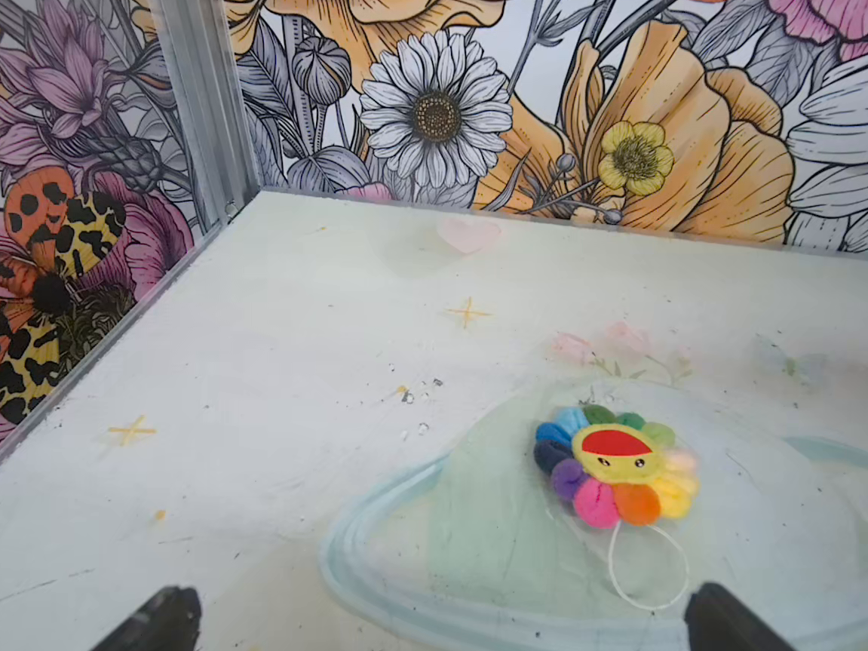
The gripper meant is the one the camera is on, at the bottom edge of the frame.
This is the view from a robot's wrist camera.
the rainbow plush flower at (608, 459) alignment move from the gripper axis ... Right 7.6 centimeters, then down 6.2 centimeters
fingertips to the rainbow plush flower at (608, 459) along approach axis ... 11.5 centimeters
